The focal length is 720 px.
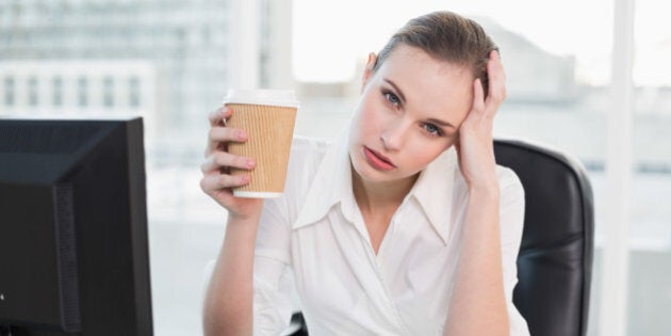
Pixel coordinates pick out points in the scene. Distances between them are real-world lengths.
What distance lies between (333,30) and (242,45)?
1.10 feet

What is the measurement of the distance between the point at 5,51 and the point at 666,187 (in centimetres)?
265

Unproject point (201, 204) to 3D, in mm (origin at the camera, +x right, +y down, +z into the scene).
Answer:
(-538, 146, 2893)

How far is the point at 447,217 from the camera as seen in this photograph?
1375 mm

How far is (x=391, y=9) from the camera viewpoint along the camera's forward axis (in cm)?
248

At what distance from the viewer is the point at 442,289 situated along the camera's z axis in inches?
53.3

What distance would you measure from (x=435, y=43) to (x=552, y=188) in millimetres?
372

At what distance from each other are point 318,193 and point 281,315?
249 mm

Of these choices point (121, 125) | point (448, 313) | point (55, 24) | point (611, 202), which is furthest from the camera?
point (55, 24)

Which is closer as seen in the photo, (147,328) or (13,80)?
(147,328)

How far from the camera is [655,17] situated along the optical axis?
2258mm

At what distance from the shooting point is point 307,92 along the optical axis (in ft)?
8.70

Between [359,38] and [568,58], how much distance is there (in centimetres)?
71

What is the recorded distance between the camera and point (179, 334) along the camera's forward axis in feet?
9.65

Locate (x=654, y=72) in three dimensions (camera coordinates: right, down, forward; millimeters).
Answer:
(1014, -305, 2283)

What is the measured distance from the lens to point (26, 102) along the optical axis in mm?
3068

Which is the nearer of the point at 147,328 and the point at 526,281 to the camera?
the point at 147,328

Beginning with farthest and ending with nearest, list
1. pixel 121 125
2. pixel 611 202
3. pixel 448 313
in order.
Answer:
pixel 611 202 → pixel 448 313 → pixel 121 125

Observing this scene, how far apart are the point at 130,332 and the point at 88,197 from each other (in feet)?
0.47

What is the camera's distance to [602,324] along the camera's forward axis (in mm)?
2334

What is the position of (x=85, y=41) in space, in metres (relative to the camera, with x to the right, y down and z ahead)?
(-1.03, -0.52, 2.96)

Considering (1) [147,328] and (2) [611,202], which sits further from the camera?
(2) [611,202]

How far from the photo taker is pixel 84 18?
2955 mm
